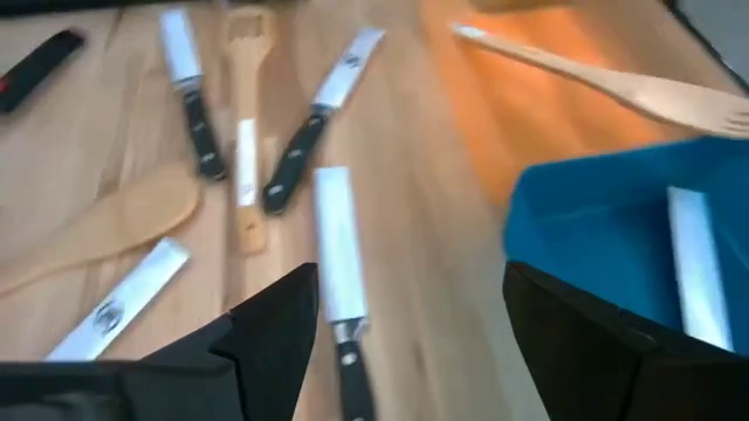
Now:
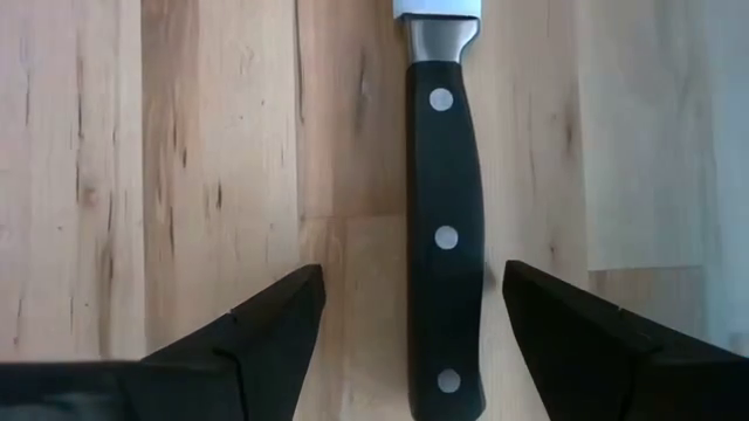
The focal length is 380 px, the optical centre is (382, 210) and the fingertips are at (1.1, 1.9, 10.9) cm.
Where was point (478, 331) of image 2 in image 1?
out of view
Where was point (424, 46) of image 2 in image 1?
[341, 335]
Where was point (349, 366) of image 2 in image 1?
out of view
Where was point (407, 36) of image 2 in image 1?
[334, 331]
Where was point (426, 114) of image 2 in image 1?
[344, 366]
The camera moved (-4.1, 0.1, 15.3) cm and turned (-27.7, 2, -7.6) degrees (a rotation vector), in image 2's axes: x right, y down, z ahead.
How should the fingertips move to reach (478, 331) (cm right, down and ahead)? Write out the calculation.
In image 1: out of view, so can't triangulate
Depth by eye: about 9.2 cm
Right of the camera = (x - centre x) * depth / focal length = (478 - 382) * 9.2 / 380 = 2.3 cm
Down from the camera = (y - centre y) * depth / focal length = (331 - 210) * 9.2 / 380 = 2.9 cm
From the fingertips = (right, down, depth) - fingertips = (2.3, 2.9, 9.2) - (1.1, 1.9, 10.9) = (1.2, 1.0, -1.7) cm
Between the fingers? yes
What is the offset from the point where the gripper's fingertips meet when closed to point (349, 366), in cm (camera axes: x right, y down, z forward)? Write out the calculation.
In image 1: out of view, so can't triangulate
Depth by eye: about 10.5 cm
Right of the camera = (x - centre x) * depth / focal length = (349 - 382) * 10.5 / 380 = -0.9 cm
Down from the camera = (y - centre y) * depth / focal length = (366 - 210) * 10.5 / 380 = 4.3 cm
From the fingertips = (right, down, depth) - fingertips = (-0.9, 4.3, 10.5) - (1.1, 1.9, 10.9) = (-2.0, 2.4, -0.4) cm
Between the fingers? no
